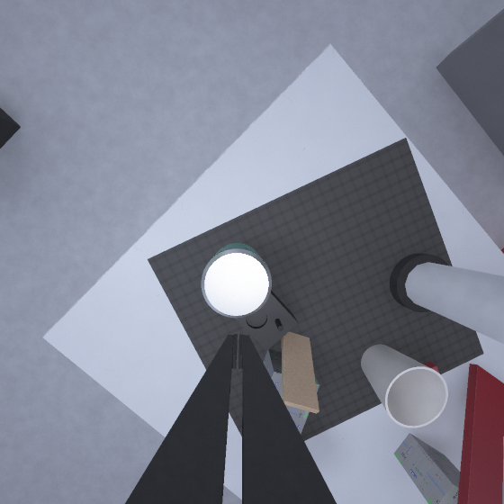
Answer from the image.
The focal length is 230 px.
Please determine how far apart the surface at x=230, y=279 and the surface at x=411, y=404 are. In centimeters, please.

32.4

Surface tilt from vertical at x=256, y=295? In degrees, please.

90

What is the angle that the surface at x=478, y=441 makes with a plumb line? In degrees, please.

63

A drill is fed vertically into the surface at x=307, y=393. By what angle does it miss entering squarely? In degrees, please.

62

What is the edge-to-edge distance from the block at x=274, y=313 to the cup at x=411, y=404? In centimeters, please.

13.1

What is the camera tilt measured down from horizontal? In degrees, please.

83

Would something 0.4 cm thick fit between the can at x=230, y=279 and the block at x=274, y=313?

yes

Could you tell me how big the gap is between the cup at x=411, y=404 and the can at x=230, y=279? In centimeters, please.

20.1

